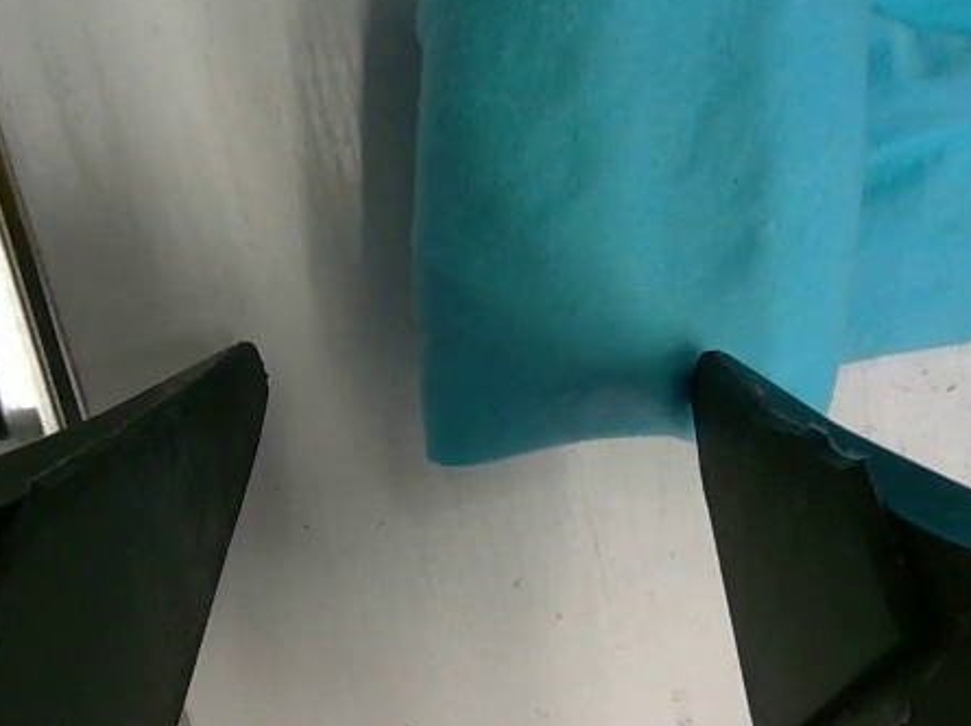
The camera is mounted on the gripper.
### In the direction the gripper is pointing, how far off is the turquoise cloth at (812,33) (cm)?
Around 4.3 cm forward.

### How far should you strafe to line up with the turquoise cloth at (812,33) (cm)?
Roughly 5.8 cm right.

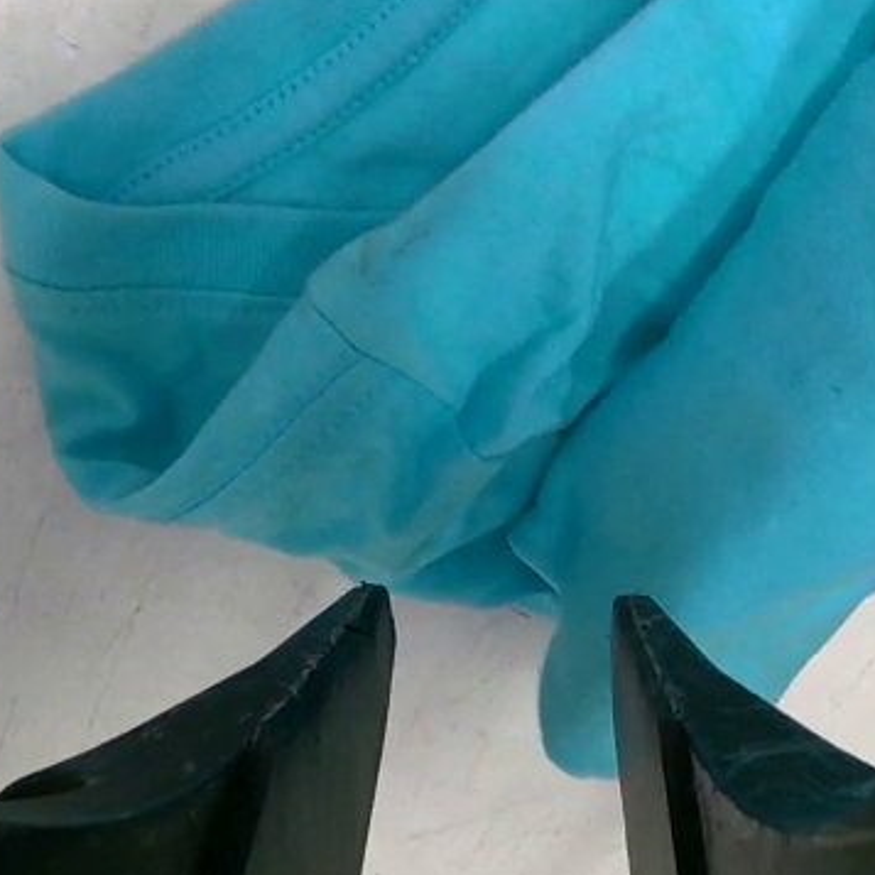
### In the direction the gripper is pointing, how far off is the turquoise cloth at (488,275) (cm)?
Around 4.6 cm forward.

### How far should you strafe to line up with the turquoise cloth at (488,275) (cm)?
Roughly 0.2 cm left.

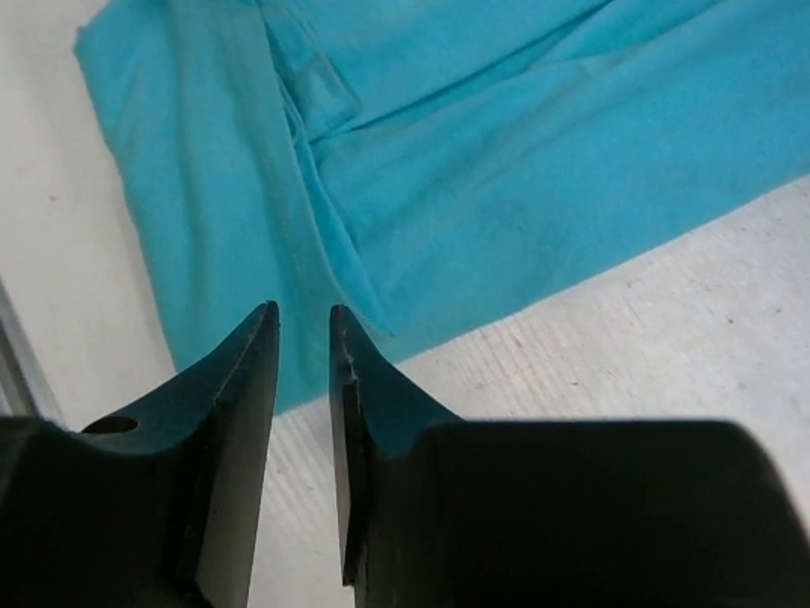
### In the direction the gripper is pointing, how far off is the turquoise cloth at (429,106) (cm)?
Around 11.3 cm forward.

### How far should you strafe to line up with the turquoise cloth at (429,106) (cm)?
Roughly 4.6 cm right.

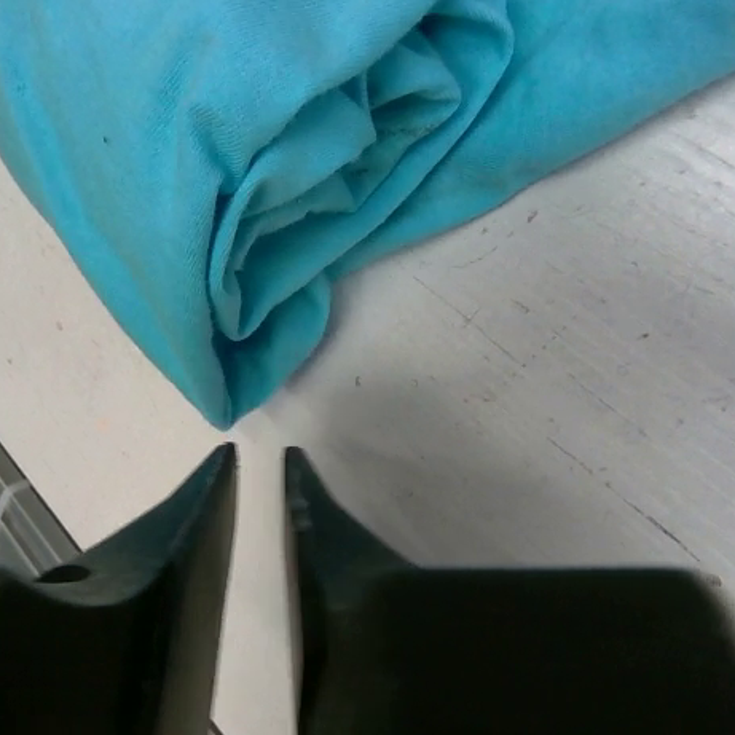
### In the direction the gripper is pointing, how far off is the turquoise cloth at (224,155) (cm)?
Around 1.2 cm forward.

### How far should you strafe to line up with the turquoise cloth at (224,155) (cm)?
Roughly 0.4 cm left.

